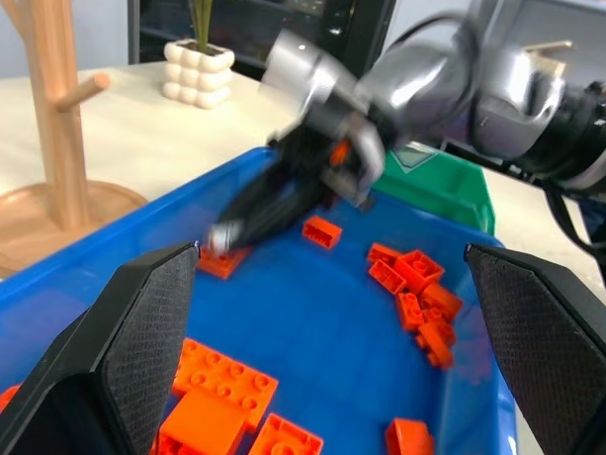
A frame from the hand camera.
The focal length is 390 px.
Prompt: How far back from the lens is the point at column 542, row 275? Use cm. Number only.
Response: 7.3

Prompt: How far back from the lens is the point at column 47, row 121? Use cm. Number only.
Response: 26.0

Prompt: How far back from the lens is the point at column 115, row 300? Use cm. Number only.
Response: 6.7

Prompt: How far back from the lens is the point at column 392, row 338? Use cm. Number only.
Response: 27.6

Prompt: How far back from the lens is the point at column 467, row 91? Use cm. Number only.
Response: 25.2

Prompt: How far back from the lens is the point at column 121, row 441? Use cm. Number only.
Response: 6.2

